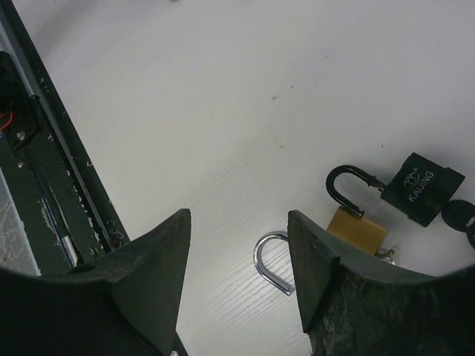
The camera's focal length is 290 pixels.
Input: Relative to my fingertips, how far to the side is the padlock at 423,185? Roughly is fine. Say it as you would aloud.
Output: Right by seventeen centimetres
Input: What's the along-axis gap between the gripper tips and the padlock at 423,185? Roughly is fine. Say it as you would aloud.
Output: Eight centimetres
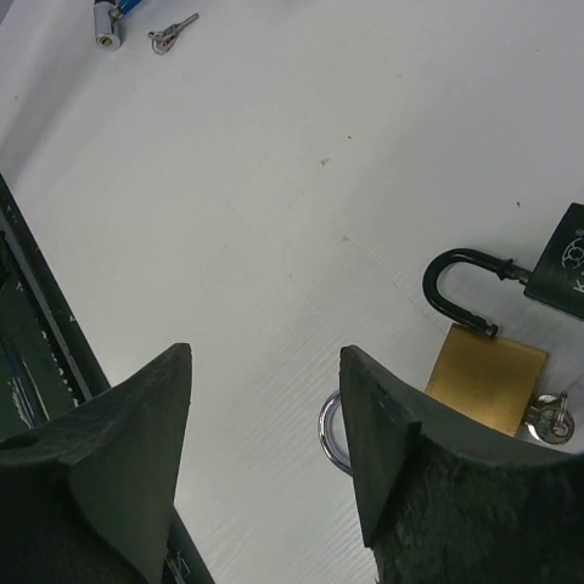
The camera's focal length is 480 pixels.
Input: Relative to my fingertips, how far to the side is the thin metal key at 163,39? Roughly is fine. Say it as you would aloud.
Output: Left by ten centimetres
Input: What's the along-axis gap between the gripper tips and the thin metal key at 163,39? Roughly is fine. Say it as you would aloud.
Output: Thirty-nine centimetres
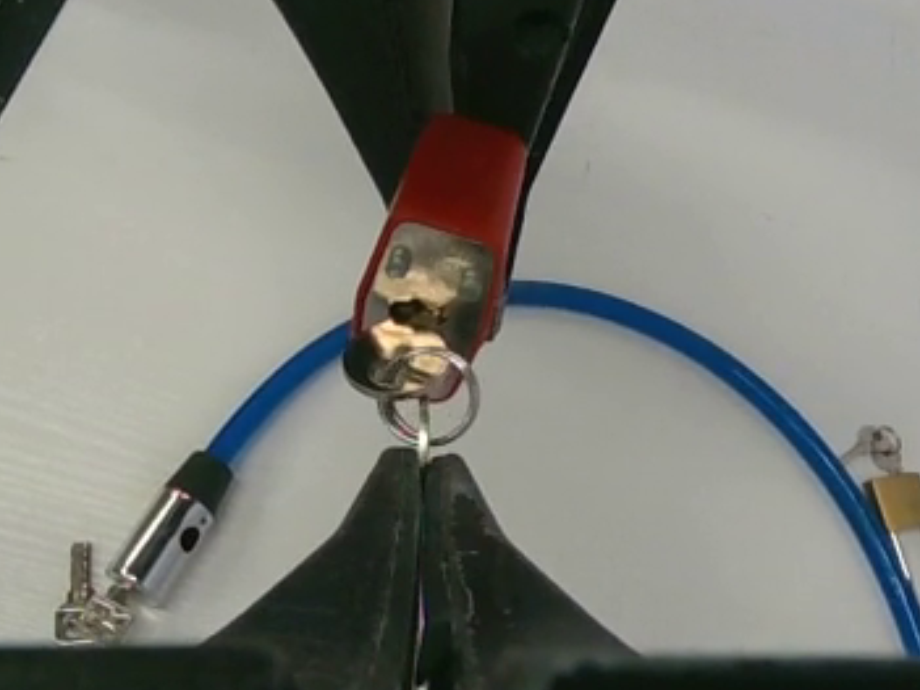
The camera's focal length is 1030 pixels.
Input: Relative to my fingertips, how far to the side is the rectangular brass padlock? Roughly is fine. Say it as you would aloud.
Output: Right by twenty-three centimetres
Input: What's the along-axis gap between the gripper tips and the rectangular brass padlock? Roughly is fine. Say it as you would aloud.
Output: Eighteen centimetres
